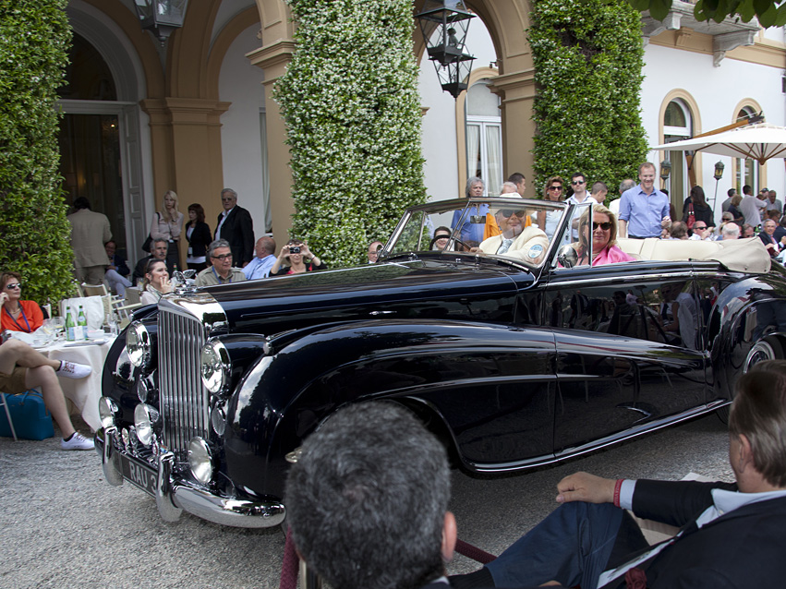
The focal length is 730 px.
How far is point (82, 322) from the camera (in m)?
5.582
